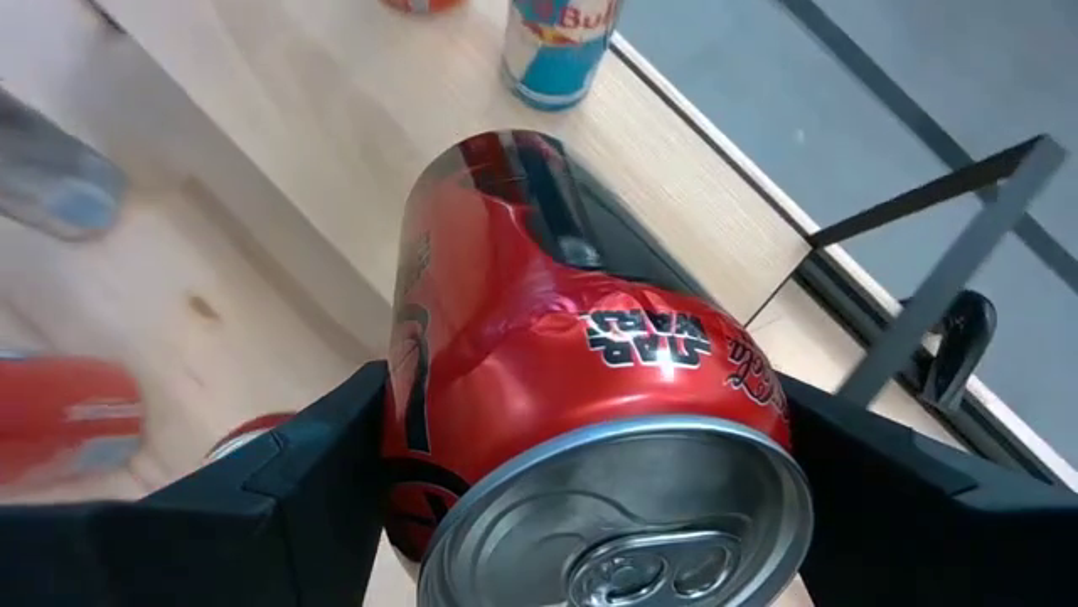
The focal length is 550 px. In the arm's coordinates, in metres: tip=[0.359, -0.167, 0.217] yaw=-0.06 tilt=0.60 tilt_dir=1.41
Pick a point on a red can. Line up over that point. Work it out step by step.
Red can: pixel (600, 488)
Spot straight below the gripper: (588, 392)
Offset right in the image: about -0.005 m (as if seen from straight overhead; perspective puts the point's pixel right of the landing spot)
Offset up in the image: about -0.013 m
Image right, in the arm's axes = (cos(yaw), sin(yaw)) = (cos(-0.06), sin(-0.06)) = (0.998, -0.060)
Image up, in the arm's axes = (-sin(yaw), cos(yaw)) = (0.060, 0.998)
Move = offset right * image right + offset up * image up = -0.005 * (0.998, -0.060) + (-0.013) * (0.060, 0.998) = (-0.006, -0.013) m
New position = tip + move = (0.359, -0.167) + (-0.006, -0.013) = (0.353, -0.180) m
Distance to move = sqrt((-0.006)^2 + (-0.013)^2) = 0.014 m
Already lined up (within 0.02 m)? 0.014 < 0.02, so yes
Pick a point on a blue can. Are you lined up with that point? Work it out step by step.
Blue can: pixel (560, 31)
Spot straight below the gripper: (588, 392)
Offset right in the image: about 0.006 m (as if seen from straight overhead; perspective puts the point's pixel left of the landing spot)
Offset up in the image: about 0.165 m
Image right, in the arm's axes = (cos(yaw), sin(yaw)) = (cos(-0.06), sin(-0.06)) = (0.998, -0.060)
Image up, in the arm's axes = (-sin(yaw), cos(yaw)) = (0.060, 0.998)
Move = offset right * image right + offset up * image up = 0.006 * (0.998, -0.060) + 0.165 * (0.060, 0.998) = (0.016, 0.164) m
New position = tip + move = (0.359, -0.167) + (0.016, 0.164) = (0.375, -0.003) m
Distance to move = sqrt(0.016^2 + 0.164^2) = 0.165 m
Lined up (within 0.02 m)? 0.165 >= 0.02, so no
